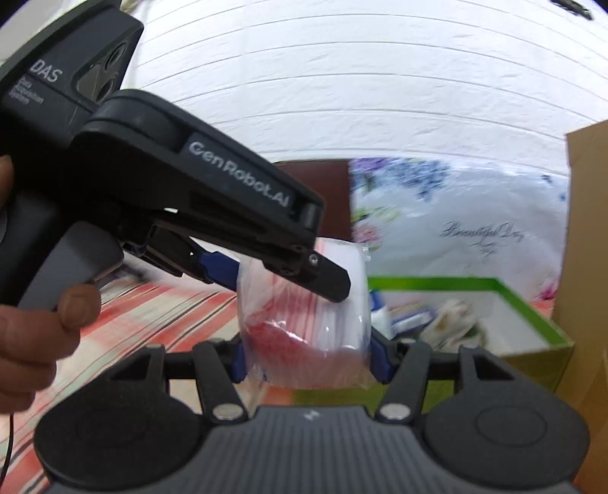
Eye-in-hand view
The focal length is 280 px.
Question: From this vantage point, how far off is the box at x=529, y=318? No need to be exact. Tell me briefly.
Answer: Close to 26 cm.

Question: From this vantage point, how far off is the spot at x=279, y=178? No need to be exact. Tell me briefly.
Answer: Close to 8 cm.

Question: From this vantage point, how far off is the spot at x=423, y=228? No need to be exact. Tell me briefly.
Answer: Close to 45 cm.

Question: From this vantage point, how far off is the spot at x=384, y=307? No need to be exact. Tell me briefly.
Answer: Close to 30 cm.

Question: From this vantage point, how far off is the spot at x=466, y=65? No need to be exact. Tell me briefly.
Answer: Close to 38 cm.

